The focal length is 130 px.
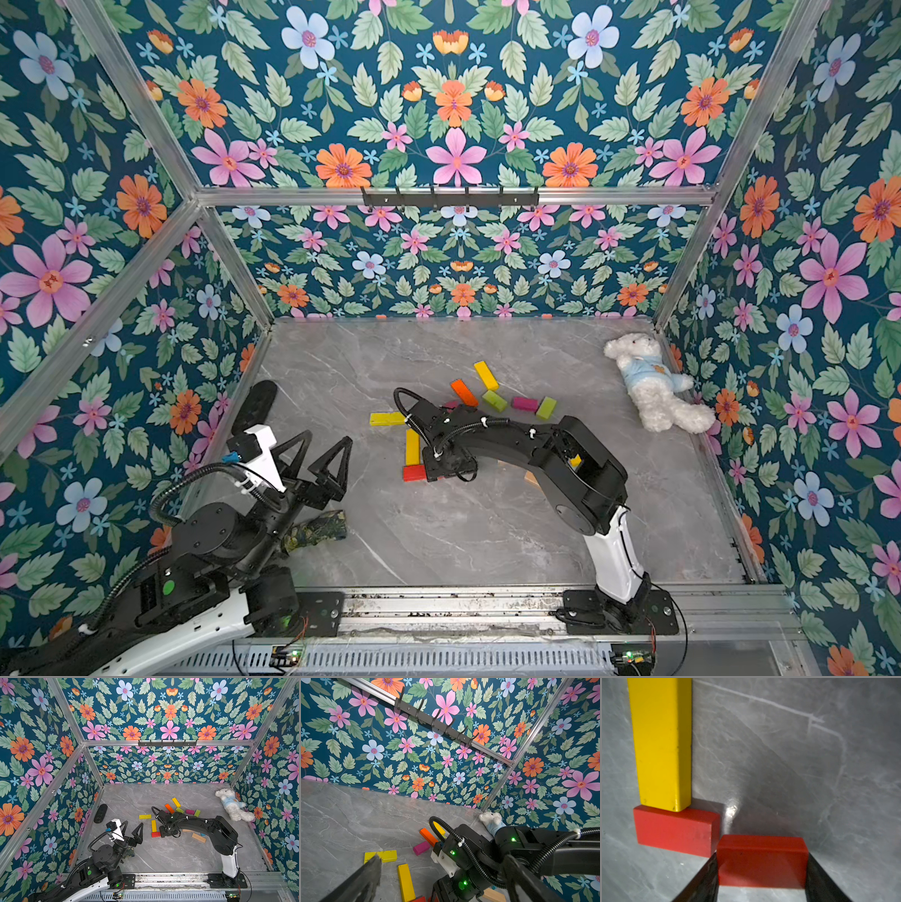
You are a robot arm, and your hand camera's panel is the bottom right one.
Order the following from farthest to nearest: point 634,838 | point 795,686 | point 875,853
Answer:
point 634,838 → point 875,853 → point 795,686

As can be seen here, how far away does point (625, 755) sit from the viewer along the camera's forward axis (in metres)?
0.102

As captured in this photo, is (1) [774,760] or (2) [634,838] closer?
(1) [774,760]

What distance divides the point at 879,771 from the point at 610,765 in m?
0.202

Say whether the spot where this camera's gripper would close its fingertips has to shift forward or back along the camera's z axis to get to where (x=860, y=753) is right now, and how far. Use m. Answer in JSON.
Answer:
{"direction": "back", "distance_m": 0.017}

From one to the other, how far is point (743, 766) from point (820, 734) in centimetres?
5.5

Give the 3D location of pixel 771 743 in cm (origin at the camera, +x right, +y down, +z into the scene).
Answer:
(1.4, -2.9, 8.5)

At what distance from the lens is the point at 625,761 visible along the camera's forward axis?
0.340 feet

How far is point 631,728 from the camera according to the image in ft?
0.314

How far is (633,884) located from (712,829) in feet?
0.414

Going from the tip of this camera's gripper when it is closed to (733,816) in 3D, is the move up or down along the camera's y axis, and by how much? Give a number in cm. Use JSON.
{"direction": "up", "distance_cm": 2.9}

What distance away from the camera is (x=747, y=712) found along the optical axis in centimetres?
8.2

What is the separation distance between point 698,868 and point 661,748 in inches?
4.03

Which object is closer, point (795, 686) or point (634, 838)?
point (795, 686)

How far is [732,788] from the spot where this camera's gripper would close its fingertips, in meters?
0.053

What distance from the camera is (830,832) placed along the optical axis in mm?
96

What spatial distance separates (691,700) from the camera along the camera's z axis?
8.2cm

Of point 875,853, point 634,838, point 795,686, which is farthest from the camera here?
point 634,838

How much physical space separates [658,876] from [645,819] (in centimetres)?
7.2

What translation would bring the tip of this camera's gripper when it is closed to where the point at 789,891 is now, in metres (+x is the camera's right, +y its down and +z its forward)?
(0.031, 0.039, 0.020)

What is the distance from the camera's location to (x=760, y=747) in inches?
3.41

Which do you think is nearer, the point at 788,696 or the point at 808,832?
the point at 788,696

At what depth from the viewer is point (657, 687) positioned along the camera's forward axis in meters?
0.072

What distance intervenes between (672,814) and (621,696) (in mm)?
85

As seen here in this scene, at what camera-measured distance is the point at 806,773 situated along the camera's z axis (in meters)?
0.087

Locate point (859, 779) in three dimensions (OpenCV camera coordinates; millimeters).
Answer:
(74, -7, 83)

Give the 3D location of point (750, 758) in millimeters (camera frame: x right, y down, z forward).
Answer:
(-1, -21, 90)
